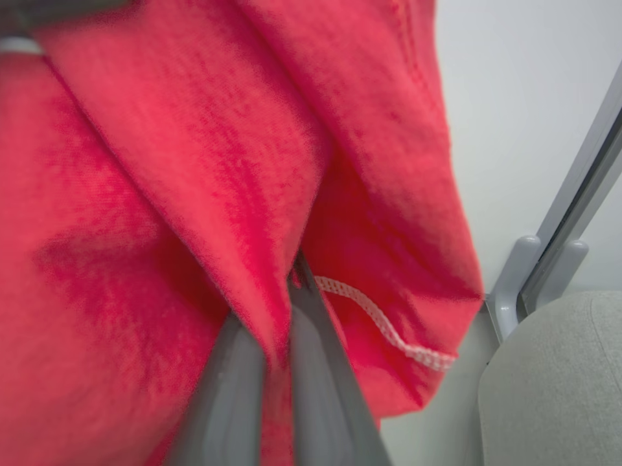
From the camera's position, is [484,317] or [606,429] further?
[484,317]

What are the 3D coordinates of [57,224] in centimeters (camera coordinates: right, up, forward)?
(-5.4, 0.2, 6.2)

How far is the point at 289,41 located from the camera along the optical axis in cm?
6.7

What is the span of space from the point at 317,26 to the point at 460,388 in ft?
2.320

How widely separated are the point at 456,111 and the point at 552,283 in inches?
15.86

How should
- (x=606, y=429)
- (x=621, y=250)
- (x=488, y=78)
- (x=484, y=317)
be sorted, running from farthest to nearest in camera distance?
1. (x=484, y=317)
2. (x=621, y=250)
3. (x=488, y=78)
4. (x=606, y=429)

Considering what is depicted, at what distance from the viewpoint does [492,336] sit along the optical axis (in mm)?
712

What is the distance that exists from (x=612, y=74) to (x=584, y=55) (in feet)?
0.162

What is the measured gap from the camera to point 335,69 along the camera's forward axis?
7.0 centimetres

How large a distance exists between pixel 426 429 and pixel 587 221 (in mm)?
452

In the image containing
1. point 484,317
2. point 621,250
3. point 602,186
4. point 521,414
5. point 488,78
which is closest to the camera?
point 521,414

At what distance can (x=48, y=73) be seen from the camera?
6.0 cm

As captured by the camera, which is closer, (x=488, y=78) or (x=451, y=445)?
(x=488, y=78)

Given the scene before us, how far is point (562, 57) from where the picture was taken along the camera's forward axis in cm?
43.7

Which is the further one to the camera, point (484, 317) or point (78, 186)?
point (484, 317)

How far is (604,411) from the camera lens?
0.894ft

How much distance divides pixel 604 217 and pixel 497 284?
0.697 ft

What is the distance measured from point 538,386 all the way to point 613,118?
400 millimetres

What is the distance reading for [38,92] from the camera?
0.059m

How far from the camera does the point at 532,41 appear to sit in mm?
433

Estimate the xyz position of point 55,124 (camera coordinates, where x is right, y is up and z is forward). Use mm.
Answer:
(-54, 23, 61)

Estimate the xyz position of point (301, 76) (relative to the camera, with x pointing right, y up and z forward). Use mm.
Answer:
(-2, 36, 71)

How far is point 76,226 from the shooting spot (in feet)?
0.211
